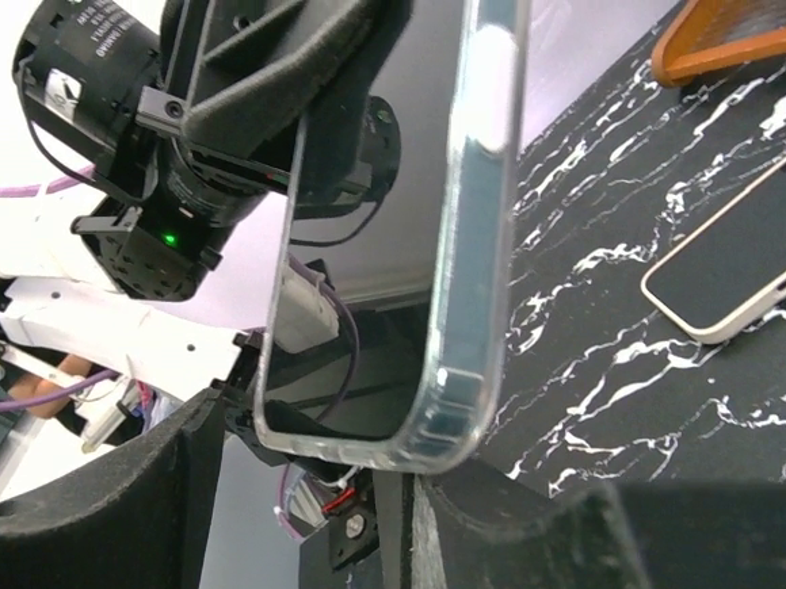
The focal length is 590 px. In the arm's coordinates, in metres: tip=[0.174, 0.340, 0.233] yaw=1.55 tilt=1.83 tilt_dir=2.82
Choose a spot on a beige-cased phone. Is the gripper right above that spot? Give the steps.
Beige-cased phone: at (779, 257)
Going straight down, the gripper lands: below the image
Error right in the image ≈ 0.151 m
Error up in the image ≈ 0.160 m
Image right, in the arm's axes = (cos(yaw), sin(yaw)) = (cos(1.55), sin(1.55)) = (0.021, 1.000)
Image up, in the arm's axes = (-sin(yaw), cos(yaw)) = (-1.000, 0.021)
Move = error right × image right + error up × image up = 0.151 × (0.021, 1.000) + 0.160 × (-1.000, 0.021) = (-0.157, 0.154) m
Target = tip + move = (0.174, 0.340) + (-0.157, 0.154) = (0.017, 0.494) m
Length of the move = √((-0.157)² + 0.154²) = 0.220 m
Lined up (within 0.02 m)? 0.220 ≥ 0.02, so no
